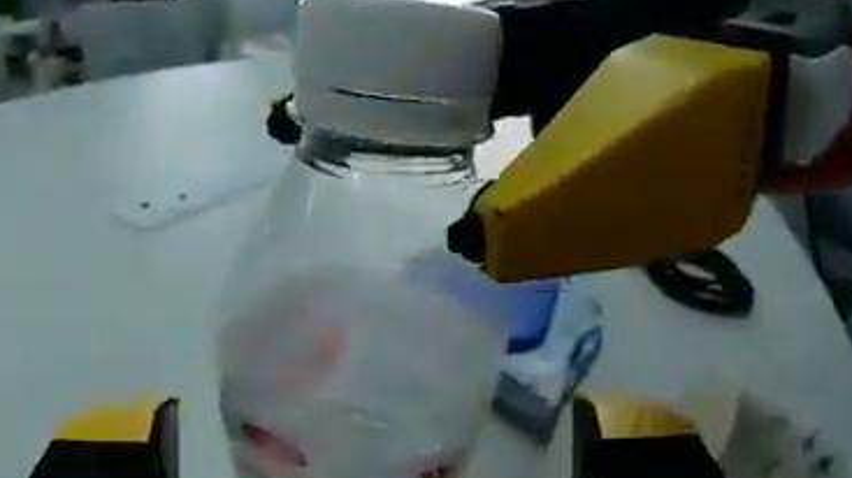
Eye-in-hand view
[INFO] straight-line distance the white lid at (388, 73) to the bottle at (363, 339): 0.038 m
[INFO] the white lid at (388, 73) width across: 0.020 m
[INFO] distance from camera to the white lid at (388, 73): 0.065 m
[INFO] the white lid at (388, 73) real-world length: 0.030 m
